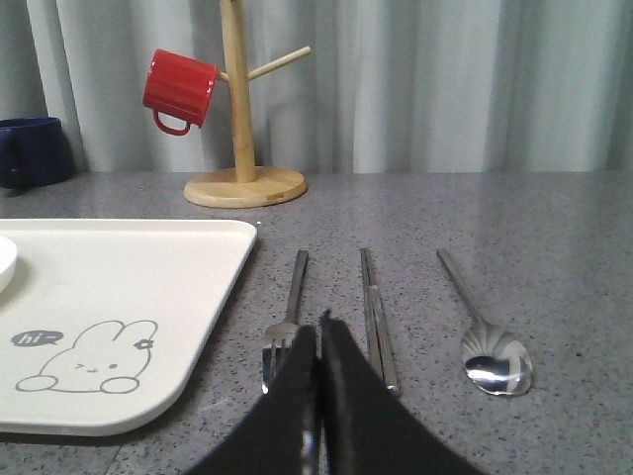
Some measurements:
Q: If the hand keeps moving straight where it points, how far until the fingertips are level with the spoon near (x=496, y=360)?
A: Around 13.2 centimetres forward.
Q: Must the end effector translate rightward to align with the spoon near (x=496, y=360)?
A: Yes.
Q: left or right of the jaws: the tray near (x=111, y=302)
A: I'd say left.
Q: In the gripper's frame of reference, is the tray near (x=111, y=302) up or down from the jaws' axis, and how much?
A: It's 10.1 centimetres down in the gripper's frame.
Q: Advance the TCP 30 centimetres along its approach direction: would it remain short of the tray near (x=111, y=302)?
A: No.
